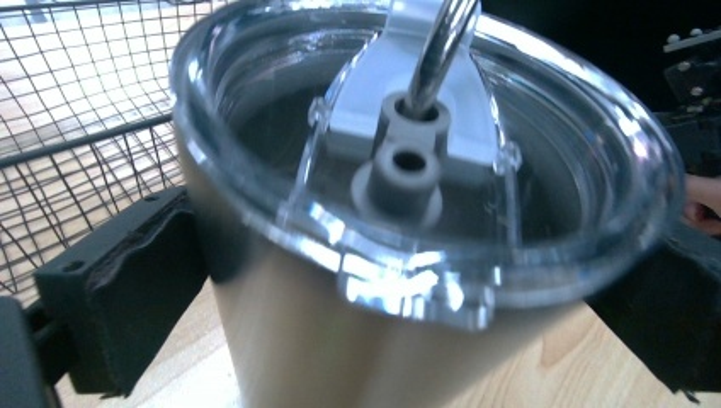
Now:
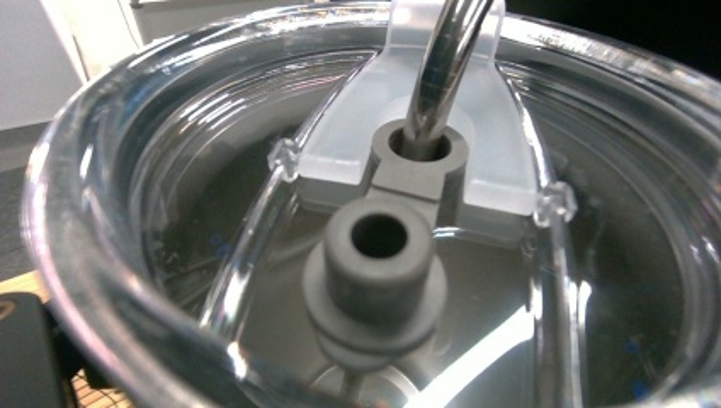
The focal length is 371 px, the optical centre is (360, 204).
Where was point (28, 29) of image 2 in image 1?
out of view
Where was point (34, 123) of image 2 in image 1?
out of view
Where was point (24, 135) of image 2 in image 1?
out of view
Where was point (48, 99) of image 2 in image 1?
out of view
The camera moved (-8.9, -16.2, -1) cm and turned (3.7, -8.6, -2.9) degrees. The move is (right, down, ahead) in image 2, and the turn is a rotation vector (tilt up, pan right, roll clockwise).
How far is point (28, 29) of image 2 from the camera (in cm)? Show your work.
In image 1: out of view, so can't triangulate
Depth ≈ 118.4 cm
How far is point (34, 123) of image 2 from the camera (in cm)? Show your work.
In image 1: out of view, so can't triangulate
Depth ≈ 133.4 cm
